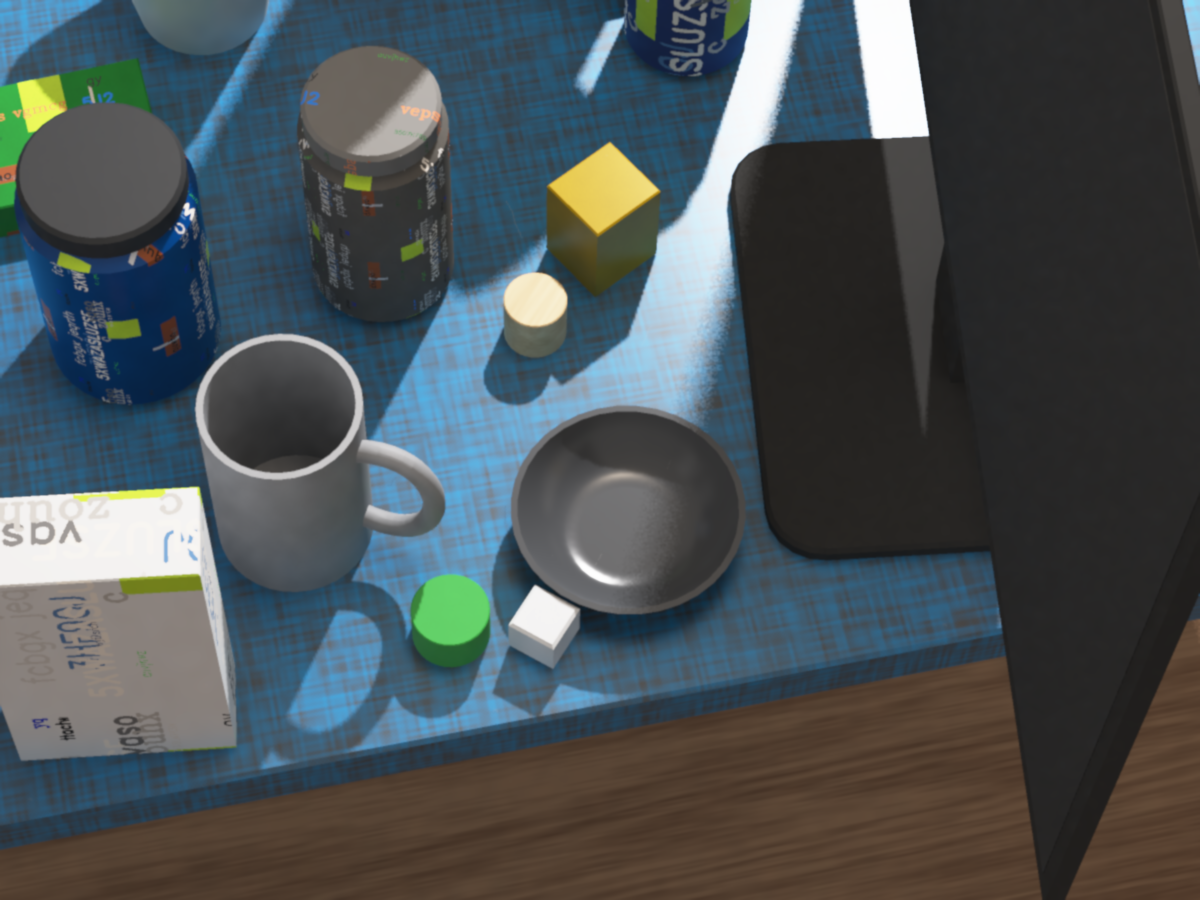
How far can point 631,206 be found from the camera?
4.569 ft

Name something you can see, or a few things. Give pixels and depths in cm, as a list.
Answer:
- bowl [628, 509]: 137.5 cm
- jar [377, 183]: 132.0 cm

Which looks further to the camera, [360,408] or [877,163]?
[877,163]

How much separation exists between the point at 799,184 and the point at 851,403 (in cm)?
12.0

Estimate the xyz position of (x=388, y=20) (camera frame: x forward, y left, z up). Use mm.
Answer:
(1506, 104, 210)

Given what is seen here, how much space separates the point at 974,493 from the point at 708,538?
122mm

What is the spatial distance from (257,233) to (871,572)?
33.2 centimetres

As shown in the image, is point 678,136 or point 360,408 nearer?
point 360,408

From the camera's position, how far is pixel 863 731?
198.3cm

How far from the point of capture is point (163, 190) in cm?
129.1

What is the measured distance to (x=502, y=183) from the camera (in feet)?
4.80

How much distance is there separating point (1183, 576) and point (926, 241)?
0.52m

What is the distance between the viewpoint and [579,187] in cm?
139.7

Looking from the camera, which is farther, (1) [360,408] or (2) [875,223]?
(2) [875,223]

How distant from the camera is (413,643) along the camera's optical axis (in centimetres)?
134.6

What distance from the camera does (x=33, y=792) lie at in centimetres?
130.9

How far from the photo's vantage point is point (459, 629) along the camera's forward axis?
132.4 cm

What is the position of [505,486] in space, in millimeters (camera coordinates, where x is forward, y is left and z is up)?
(1384, 43, -16)
